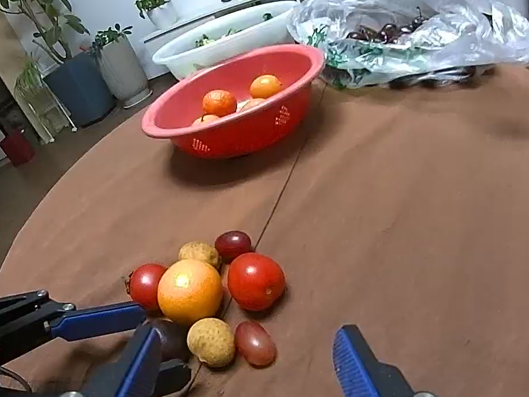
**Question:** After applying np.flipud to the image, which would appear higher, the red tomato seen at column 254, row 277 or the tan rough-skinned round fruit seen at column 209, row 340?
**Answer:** the tan rough-skinned round fruit

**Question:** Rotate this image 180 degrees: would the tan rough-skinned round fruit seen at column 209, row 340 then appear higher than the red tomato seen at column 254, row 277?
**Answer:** yes

